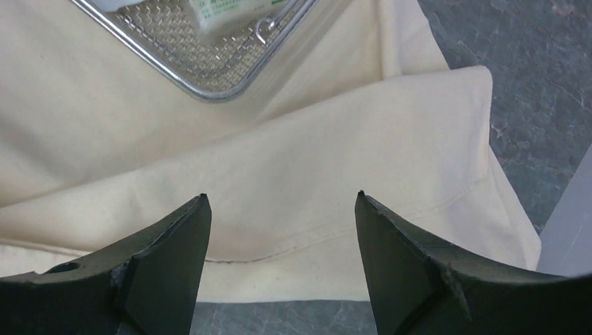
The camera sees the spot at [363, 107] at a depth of 29.6 centimetres.
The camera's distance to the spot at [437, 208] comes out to 33.8 centimetres.
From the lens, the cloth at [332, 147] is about 29.3 centimetres away.
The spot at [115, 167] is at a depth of 25.4 centimetres.
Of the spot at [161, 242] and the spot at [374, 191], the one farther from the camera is the spot at [374, 191].
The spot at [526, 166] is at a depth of 39.9 centimetres.
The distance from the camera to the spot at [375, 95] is 30.0 centimetres.
